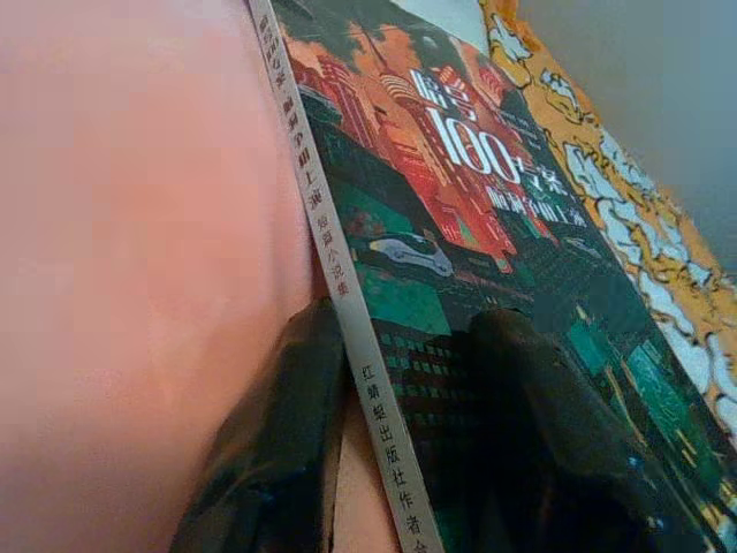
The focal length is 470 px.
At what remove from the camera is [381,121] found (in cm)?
13.7

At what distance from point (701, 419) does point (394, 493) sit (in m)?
0.126

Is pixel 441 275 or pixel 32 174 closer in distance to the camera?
pixel 32 174

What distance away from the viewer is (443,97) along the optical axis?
178 mm

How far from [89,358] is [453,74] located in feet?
0.585

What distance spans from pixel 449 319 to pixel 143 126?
8.0cm

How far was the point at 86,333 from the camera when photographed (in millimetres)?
75

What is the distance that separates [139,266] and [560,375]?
7.4 centimetres

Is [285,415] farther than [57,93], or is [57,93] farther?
[57,93]

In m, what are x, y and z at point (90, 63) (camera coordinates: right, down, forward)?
(-0.063, -0.048, 0.105)

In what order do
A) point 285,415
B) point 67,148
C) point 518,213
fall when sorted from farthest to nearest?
point 518,213 > point 67,148 > point 285,415

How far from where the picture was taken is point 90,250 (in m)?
0.083

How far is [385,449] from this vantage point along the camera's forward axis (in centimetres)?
8.3

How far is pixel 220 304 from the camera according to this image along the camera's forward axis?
91 mm

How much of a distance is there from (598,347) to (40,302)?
0.138 m

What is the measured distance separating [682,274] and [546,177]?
75.5 centimetres

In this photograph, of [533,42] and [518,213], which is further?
[533,42]

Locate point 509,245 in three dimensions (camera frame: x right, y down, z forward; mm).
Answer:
(43, -10, 144)

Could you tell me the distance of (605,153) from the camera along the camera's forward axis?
870mm

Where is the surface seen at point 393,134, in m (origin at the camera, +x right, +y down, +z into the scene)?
(0.007, -0.042, 0.138)

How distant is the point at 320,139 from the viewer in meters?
0.114

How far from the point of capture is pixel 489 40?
79.0cm

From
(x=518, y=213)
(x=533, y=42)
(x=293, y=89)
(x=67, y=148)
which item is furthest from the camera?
(x=533, y=42)
